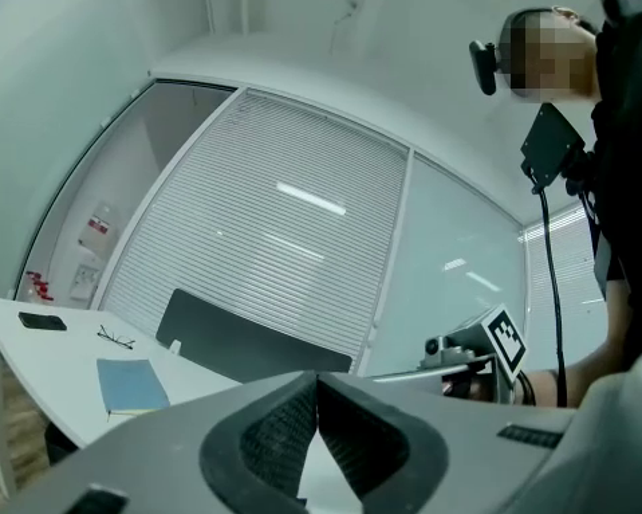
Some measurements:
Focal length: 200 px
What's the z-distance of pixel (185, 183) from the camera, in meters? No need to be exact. Somewhere near 0.90 m.
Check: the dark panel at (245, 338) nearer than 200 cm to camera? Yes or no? Yes
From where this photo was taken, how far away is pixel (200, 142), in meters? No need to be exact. Somewhere near 0.99 m.
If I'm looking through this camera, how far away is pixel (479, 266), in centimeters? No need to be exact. Roughly 111 cm from the viewpoint.
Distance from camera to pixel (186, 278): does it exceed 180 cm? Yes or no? No
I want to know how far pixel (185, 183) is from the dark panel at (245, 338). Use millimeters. Estimated: 834 mm.
